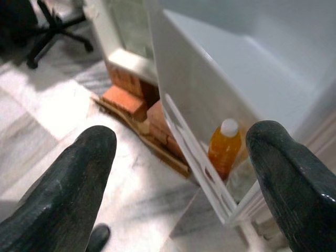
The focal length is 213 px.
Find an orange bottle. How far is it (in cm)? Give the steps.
Position in the image: (224, 147)
Edges: (210, 142), (237, 153)
Size in the image = √((237 - 210)² + (153 - 142)²) = 29 px
Actual size ≈ 5.4 cm
Depth = focal length · actual size / size in the image = 213 · 5.4 / 29 = 39.7 cm
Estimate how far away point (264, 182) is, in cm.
8.7
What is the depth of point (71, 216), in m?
0.06
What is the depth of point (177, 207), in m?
0.76
